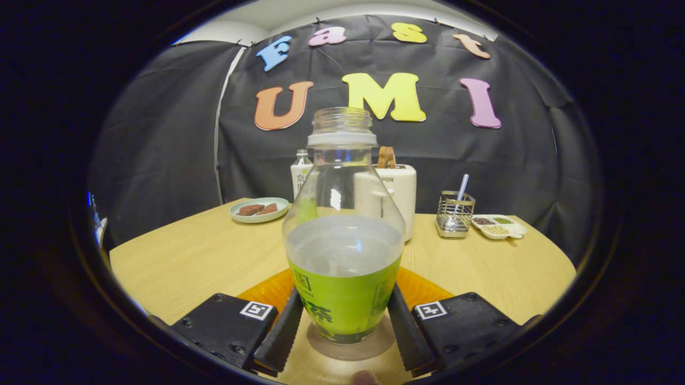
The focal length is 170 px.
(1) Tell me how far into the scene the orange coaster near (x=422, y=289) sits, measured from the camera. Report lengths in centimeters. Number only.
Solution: 9.2
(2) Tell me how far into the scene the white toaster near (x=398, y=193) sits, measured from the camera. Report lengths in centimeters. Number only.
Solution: 32.0
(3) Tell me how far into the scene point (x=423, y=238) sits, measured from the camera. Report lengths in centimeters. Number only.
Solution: 38.4
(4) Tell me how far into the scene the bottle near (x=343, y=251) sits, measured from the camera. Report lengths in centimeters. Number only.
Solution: 7.4
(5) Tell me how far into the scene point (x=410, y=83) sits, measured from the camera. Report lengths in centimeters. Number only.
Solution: 51.1
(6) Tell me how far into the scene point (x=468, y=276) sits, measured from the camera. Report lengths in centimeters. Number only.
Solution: 21.2
